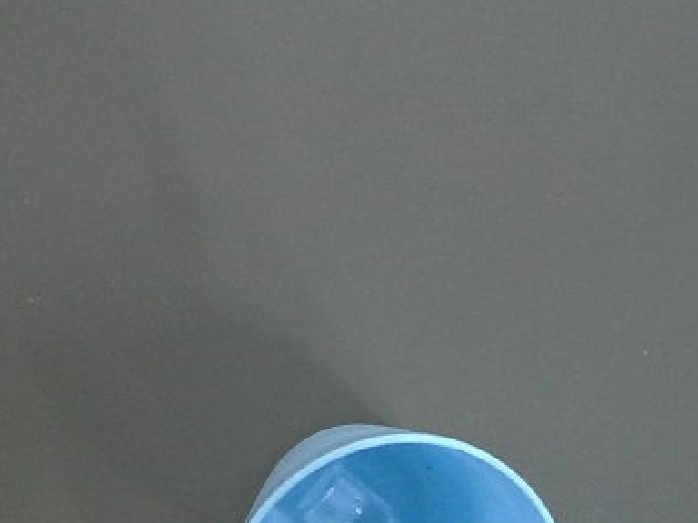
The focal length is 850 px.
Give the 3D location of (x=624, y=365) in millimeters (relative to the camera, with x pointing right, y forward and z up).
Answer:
(90, 271, -34)

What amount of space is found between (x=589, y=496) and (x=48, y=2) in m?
0.223

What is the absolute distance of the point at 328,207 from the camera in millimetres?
261

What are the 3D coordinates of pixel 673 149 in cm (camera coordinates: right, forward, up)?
(10.9, 27.7, 3.8)

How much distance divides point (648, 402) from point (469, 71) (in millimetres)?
123

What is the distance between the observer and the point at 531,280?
0.268m

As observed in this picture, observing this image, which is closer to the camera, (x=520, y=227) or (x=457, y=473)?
(x=457, y=473)

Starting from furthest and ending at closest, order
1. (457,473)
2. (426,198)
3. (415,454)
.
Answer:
(426,198) → (415,454) → (457,473)

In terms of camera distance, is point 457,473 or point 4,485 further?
point 4,485

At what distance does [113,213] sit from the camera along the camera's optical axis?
25.3 centimetres

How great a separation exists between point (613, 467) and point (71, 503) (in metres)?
0.166

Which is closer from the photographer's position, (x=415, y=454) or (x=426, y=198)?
(x=415, y=454)

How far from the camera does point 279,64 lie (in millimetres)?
261

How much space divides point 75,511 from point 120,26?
0.141 m

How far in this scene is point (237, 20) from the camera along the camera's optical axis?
26.0 cm

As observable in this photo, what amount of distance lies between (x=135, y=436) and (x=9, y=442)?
3.4 centimetres

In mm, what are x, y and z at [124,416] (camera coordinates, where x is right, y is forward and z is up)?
(-64, 250, -45)

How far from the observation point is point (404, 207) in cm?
26.4

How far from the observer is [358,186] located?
0.860 ft

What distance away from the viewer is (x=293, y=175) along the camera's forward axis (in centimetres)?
26.0

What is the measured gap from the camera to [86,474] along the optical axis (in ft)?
0.815

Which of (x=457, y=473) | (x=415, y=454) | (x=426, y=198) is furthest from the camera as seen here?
(x=426, y=198)

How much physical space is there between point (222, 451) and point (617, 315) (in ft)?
0.434
